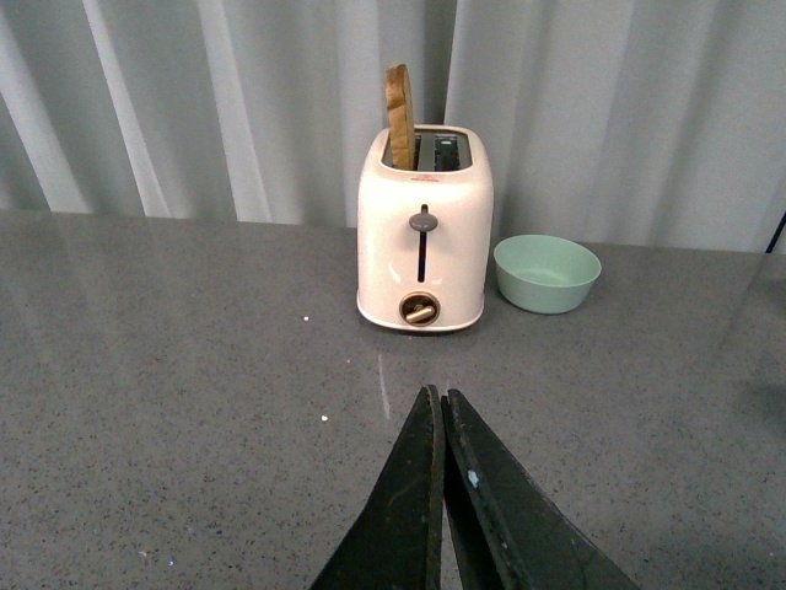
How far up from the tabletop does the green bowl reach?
1.9 in
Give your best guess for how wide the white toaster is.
4.8 in
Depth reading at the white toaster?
16.8 in
